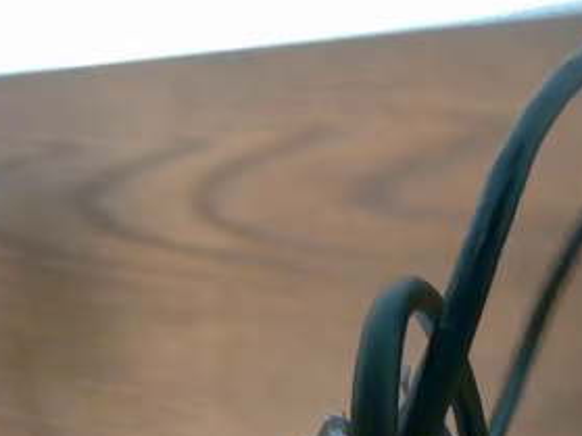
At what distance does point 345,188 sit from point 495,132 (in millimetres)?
89

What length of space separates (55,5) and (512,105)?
0.931ft

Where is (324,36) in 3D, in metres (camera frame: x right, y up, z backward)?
(0.022, 0.113, -0.425)

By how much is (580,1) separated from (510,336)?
188mm

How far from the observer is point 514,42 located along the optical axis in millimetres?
371

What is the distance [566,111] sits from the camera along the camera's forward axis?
34.6 centimetres

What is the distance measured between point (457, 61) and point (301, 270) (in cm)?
14.9

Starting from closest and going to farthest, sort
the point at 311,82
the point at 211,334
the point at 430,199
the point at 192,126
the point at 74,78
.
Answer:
the point at 430,199, the point at 211,334, the point at 311,82, the point at 192,126, the point at 74,78

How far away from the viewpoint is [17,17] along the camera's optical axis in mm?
461

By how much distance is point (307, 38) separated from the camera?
43.0 cm

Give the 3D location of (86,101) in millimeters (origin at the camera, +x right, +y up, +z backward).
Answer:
(-140, 81, -492)

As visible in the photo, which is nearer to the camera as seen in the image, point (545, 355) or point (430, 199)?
point (545, 355)

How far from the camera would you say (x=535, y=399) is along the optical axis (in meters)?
0.31

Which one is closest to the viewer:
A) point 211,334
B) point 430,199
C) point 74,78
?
point 430,199

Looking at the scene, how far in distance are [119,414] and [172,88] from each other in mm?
210

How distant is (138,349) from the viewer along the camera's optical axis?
41.1cm

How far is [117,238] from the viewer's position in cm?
44.3

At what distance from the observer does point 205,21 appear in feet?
1.42

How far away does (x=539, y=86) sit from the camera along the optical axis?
35.1 centimetres

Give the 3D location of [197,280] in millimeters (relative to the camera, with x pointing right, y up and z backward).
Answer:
(-54, -37, -408)

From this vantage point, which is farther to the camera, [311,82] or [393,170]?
[311,82]

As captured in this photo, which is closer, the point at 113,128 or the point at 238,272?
the point at 238,272

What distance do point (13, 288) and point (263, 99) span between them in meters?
0.21
